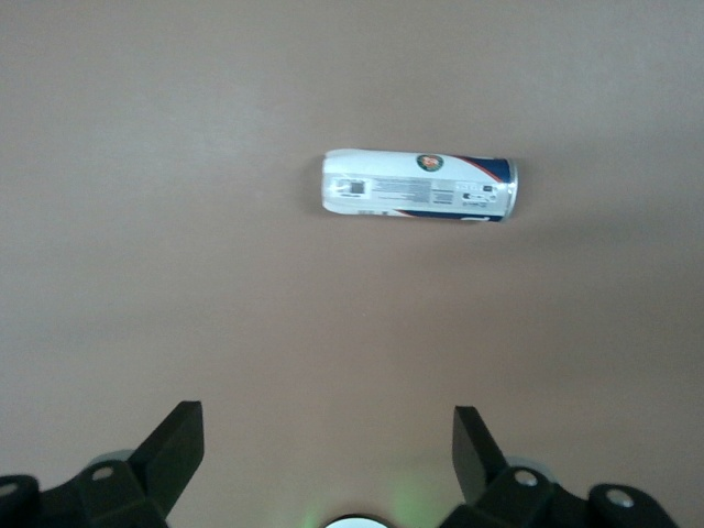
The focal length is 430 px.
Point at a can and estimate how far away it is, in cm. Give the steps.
Pixel: (365, 182)
Edge pixels: (323, 180), (517, 190)
Size in the image = sqrt((517 - 323)^2 + (190 - 180)^2) = 194 px
True size ≈ 21.3 cm
Depth = focal length * true size / size in the image = 430 * 21.3 / 194 = 47.2 cm
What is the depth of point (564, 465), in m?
0.65
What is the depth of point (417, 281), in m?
0.57
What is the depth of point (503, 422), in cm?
62.7
